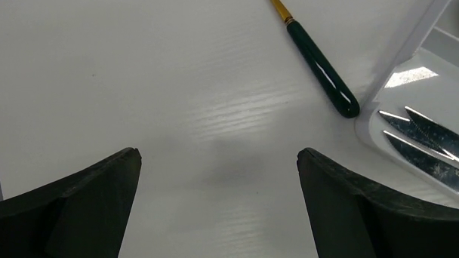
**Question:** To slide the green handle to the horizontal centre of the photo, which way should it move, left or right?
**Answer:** Left.

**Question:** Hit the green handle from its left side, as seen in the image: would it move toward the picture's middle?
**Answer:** No.

